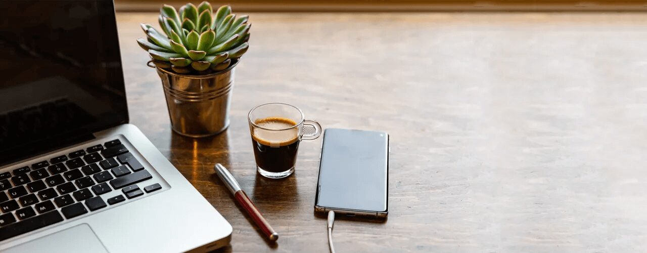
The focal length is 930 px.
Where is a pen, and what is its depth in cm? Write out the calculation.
Position in the image: (245, 201)
Endpoints: (215, 164), (275, 240)
Span in pixels = √((275 − 215)² + (240 − 164)²) = 97 px
Real span ≈ 10.1 cm
Depth = focal length × real span / span in pixels = 930 × 10.1 / 97 = 96.8 cm
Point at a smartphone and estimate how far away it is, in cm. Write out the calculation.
Position in the image: (354, 173)
Endpoints: (353, 215), (355, 130)
Span in pixels = √((355 − 353)² + (215 − 130)²) = 85 px
Real span ≈ 9.3 cm
Depth = focal length × real span / span in pixels = 930 × 9.3 / 85 = 101.8 cm
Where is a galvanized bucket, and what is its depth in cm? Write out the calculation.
Position in the image: (198, 101)
Endpoints: (164, 94), (228, 107)
Span in pixels = √((228 − 164)² + (107 − 94)²) = 65 px
Real span ≈ 7.3 cm
Depth = focal length × real span / span in pixels = 930 × 7.3 / 65 = 104.4 cm
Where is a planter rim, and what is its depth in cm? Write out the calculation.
Position in the image: (198, 76)
Endpoints: (149, 66), (237, 64)
Span in pixels = √((237 − 149)² + (66 − 64)²) = 88 px
Real span ≈ 9.9 cm
Depth = focal length × real span / span in pixels = 930 × 9.9 / 88 = 104.6 cm
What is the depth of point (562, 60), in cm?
125.2
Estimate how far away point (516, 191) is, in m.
1.003
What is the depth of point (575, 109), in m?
1.141
